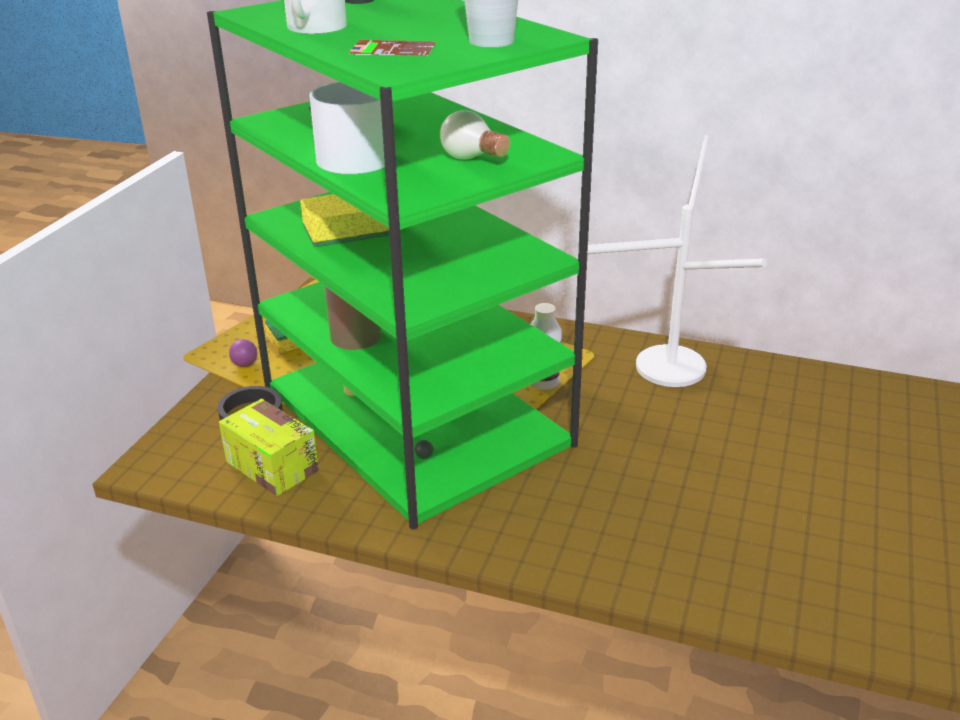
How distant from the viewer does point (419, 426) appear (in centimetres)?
118.7

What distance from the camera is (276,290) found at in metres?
3.089

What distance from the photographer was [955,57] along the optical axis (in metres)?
1.502

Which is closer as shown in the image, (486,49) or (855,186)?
(486,49)

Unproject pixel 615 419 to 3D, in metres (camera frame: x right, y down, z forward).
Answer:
(0.198, 0.087, 1.451)

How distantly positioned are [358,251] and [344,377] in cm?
16.3

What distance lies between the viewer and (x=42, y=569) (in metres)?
1.633

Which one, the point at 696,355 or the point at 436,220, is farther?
the point at 696,355

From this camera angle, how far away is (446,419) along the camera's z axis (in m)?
1.212

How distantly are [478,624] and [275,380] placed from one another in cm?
79.1

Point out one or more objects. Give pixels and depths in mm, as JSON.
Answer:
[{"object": "box", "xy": [269, 446], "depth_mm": 1292}, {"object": "ball", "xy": [423, 449], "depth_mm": 1334}]

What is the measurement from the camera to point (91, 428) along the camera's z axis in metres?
1.690

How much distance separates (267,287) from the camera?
3095 millimetres

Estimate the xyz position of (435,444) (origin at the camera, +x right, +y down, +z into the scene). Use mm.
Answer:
(-62, 117, 1377)

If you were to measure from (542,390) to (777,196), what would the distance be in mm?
562

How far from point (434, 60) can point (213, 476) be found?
0.650 m

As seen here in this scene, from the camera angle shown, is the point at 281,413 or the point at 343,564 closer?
the point at 281,413

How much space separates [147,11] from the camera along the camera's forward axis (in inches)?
107.42
